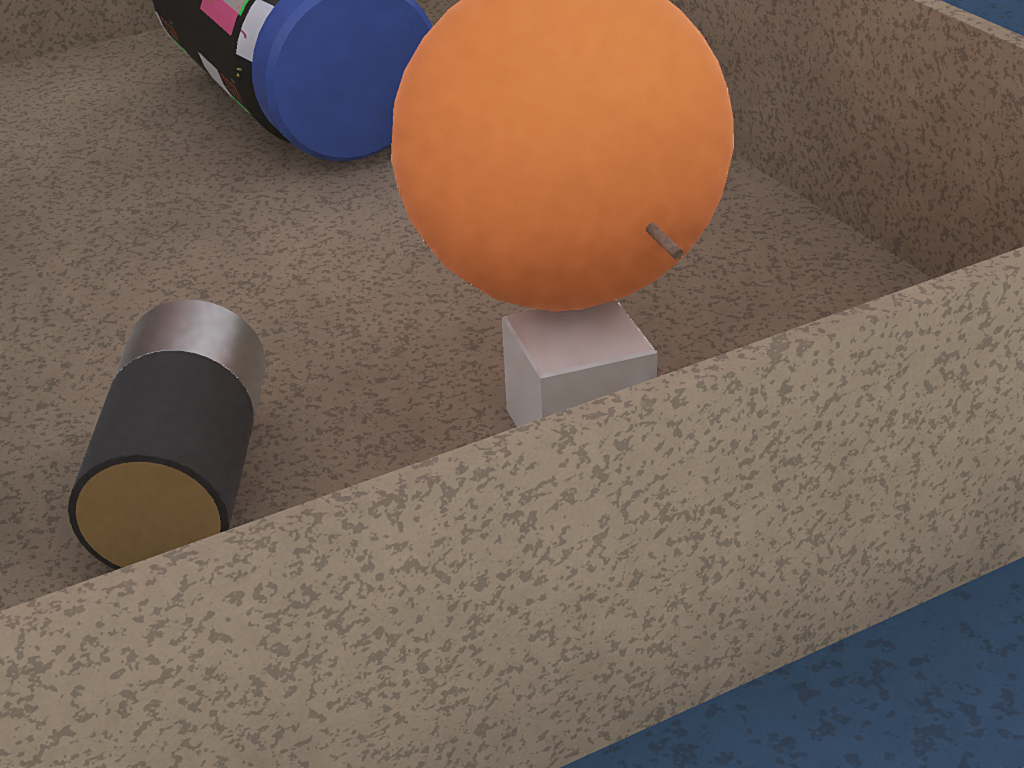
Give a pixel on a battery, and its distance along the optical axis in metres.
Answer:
(170, 435), 0.326 metres

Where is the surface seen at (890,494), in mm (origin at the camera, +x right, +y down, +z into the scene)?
(72, 21, 302)

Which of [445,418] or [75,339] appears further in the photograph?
[75,339]

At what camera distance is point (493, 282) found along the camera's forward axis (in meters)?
0.34

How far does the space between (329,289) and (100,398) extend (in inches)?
2.84

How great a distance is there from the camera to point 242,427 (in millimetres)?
348

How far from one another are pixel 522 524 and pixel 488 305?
17.3cm

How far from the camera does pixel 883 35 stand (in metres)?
0.41

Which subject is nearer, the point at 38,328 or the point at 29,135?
the point at 38,328

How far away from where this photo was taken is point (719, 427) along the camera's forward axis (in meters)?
0.27

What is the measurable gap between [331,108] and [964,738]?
0.904 ft

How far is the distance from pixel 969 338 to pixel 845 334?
32mm

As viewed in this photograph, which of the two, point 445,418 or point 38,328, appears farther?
point 38,328

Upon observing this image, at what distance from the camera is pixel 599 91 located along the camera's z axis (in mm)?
320

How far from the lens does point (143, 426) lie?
32.7 cm

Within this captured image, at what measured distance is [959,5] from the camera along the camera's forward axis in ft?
1.96

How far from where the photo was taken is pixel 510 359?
1.209 ft

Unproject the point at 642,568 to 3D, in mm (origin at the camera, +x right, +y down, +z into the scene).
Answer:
(23, 32, 277)
